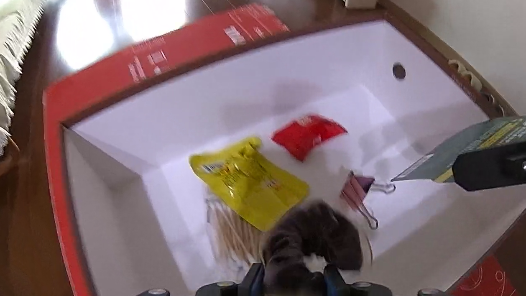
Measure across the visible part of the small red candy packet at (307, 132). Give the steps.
Real size ≈ 3.5 cm
Edges: (298, 118), (316, 145)
Size in the image = √((316 - 298)² + (145 - 118)²) = 32 px
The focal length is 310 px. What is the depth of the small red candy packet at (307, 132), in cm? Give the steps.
Depth = focal length × real size / size in the image = 310 × 3.5 / 32 = 33.9 cm
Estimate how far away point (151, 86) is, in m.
0.22
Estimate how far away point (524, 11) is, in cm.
103.0
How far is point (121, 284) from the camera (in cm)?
19.9
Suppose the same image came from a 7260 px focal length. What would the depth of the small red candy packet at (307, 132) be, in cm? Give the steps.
Depth = focal length × real size / size in the image = 7260 × 3.5 / 32 = 794.1 cm
